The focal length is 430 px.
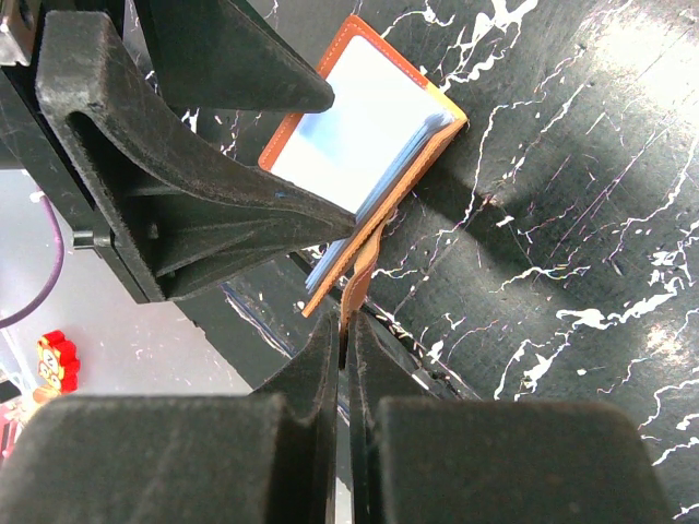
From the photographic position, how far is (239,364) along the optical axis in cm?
34.8

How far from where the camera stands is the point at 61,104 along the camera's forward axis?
0.240 ft

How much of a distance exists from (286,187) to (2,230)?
1.754 feet

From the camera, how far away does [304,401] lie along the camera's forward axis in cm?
7.5

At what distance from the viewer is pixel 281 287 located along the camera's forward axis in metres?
0.310

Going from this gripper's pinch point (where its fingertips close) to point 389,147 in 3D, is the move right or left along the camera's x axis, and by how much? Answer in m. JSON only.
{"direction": "right", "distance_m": 0.023}

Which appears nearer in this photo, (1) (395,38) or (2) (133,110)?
(2) (133,110)

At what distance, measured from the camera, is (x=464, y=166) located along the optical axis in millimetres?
220

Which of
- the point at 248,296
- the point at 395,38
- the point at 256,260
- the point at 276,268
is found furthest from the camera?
the point at 248,296

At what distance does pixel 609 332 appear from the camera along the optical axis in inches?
8.12

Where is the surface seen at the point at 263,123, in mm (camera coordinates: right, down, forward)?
(-56, -92, 275)

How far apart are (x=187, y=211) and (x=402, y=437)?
0.121 meters

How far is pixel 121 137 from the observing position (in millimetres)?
82

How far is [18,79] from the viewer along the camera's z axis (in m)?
0.091

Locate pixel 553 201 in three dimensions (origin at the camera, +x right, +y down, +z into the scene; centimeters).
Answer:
(9.7, -3.1, 20.4)

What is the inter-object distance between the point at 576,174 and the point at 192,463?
210 millimetres

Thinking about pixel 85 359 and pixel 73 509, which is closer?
pixel 73 509

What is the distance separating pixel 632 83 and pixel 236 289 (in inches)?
10.83

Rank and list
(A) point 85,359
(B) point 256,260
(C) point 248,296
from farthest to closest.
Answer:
(A) point 85,359
(C) point 248,296
(B) point 256,260

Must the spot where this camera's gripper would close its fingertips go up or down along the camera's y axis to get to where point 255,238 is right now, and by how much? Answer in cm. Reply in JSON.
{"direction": "up", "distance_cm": 3.0}

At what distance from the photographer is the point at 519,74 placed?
19.7 centimetres

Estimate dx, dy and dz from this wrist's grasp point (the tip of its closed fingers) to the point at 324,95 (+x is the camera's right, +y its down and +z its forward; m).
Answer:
(-0.010, -0.099, 0.050)

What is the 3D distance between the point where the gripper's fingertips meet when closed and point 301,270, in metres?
0.151

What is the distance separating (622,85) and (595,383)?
0.141 meters

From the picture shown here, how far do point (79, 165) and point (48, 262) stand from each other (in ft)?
1.548

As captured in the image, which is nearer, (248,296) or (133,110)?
(133,110)

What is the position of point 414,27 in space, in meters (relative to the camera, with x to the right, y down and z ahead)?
(0.033, -0.121, 0.215)
